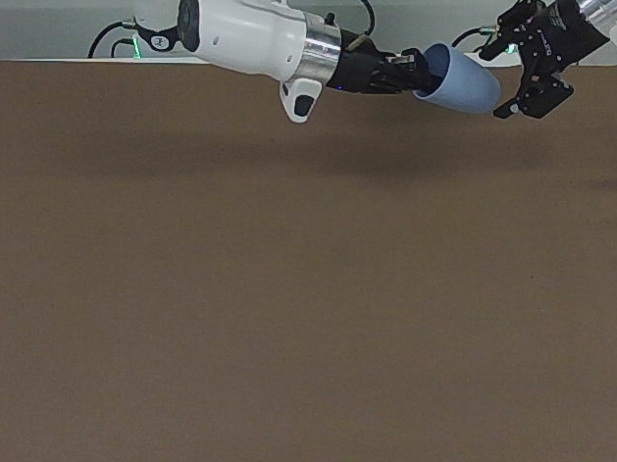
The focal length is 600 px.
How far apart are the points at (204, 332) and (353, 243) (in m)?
0.272
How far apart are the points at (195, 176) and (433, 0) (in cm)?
112.7
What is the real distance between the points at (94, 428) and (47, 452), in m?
0.063
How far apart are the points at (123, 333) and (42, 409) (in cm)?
14.1
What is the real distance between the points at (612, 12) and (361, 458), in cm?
63.0
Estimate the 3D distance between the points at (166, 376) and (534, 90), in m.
0.638
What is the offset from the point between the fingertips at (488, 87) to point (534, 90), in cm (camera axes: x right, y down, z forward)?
3.8, 1.5, -7.3
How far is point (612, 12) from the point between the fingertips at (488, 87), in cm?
20.0
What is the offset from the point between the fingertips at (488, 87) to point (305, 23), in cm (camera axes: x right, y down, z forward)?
-23.8, -5.8, -11.0
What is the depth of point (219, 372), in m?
0.871
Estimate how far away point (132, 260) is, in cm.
97.1
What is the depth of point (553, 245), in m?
0.999
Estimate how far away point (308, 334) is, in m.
0.906
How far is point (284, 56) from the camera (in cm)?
69.0
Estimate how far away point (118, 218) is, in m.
1.019
